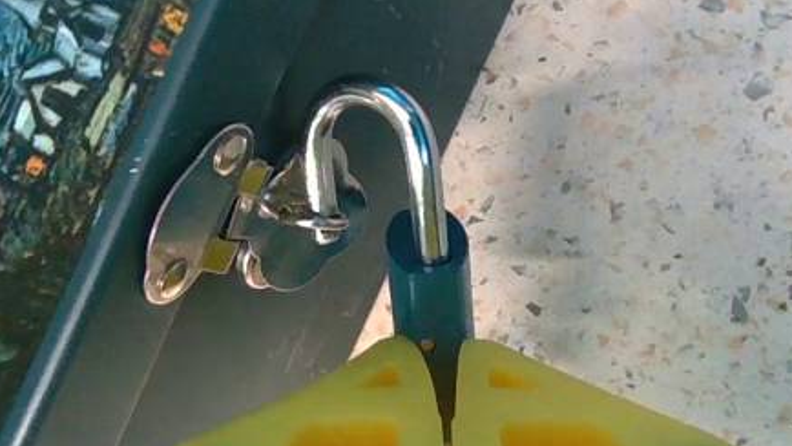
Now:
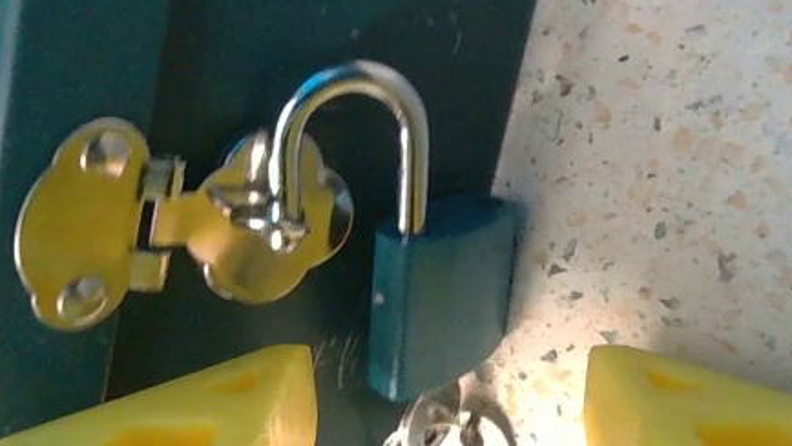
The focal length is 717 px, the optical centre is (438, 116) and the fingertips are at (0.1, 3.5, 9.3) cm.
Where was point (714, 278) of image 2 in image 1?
[606, 220]
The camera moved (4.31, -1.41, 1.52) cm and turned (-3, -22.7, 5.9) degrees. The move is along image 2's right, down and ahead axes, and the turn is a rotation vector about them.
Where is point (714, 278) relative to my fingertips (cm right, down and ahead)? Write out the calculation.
Same point in image 1: (606, 220)
Lens distortion: small
With the camera's turn undone = (606, 220) rotated by (3, 22.7, -5.9) degrees = (965, 161)
Parallax in x = 965 - 714 = 251 px
Pixels from centre = 965 - 438 = 527 px
Depth = (focal length * move right - pixels from centre * move ahead) / parallax = (717 * 4.31 - 527 * 1.52) / 251 = (3090.27 - 801.04) / 251 = 2289.23 / 251 = 9.1 cm
Right of the camera = (x - centre x) * depth / focal length = (714 - 438) * 9.1 / 717 = 3.5 cm
Down from the camera = (y - centre y) * depth / focal length = (278 - 116) * 9.1 / 717 = 2.1 cm
Offset = (right, down, depth) - fingertips = (3.5, 2.1, 9.1) - (0.1, 3.5, 9.3) = (3.4, -1.4, -0.2) cm
Would the fingertips close on that exact spot? maybe
